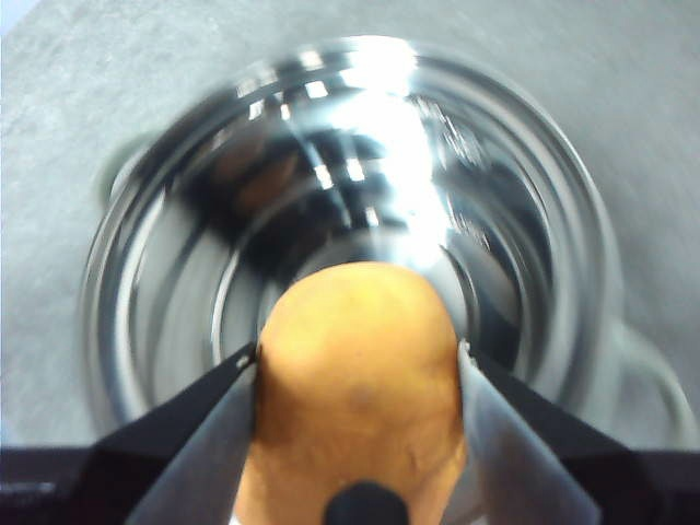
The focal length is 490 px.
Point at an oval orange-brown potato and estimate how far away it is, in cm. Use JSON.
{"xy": [358, 401], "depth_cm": 10.7}
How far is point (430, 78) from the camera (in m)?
0.238
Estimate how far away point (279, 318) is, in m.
0.123
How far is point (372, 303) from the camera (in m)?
0.118
